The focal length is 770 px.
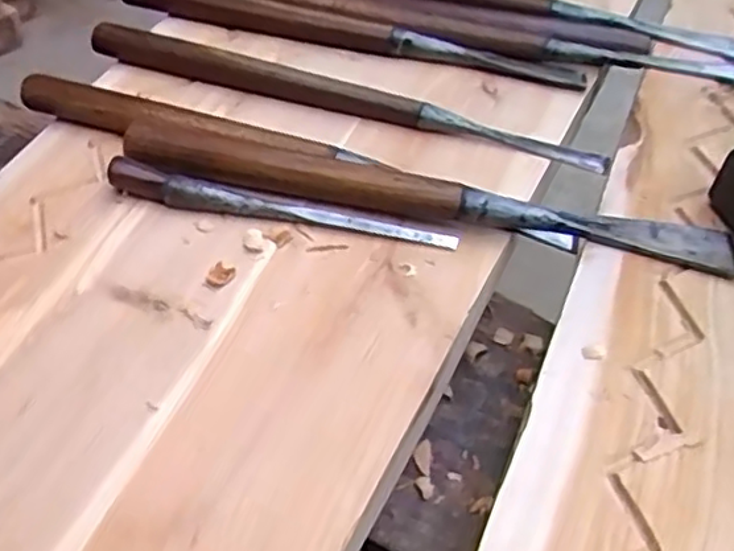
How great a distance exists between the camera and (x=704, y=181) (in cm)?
34.1

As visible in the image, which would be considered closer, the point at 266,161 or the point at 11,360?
the point at 11,360

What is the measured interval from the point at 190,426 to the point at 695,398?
0.553ft

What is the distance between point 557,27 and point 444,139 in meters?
0.103

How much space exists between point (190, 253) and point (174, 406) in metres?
0.071

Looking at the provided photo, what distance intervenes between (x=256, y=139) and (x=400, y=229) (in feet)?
0.251

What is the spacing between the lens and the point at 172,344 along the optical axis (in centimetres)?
27.6

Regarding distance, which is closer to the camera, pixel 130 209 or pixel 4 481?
pixel 4 481

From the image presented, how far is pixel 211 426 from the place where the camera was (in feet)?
0.835

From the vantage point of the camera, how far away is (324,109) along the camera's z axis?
0.374 meters

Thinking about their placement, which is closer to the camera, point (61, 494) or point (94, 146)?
point (61, 494)

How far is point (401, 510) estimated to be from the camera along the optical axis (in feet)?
0.995

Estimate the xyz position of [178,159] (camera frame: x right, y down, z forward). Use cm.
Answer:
(-8.2, -5.1, 33.1)

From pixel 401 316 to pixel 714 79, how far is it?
22.5 cm

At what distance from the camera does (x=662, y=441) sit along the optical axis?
0.253 metres

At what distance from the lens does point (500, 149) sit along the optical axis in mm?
368

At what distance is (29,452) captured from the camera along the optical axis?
243 millimetres

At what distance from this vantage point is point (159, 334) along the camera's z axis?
0.912 feet

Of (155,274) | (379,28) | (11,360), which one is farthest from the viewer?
(379,28)

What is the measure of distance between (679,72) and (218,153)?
0.243 m

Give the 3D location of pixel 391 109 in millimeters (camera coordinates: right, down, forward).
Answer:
(11, -80, 368)

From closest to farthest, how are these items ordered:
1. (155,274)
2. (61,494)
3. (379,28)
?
(61,494)
(155,274)
(379,28)

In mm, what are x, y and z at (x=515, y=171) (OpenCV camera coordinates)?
(71, -50, 373)
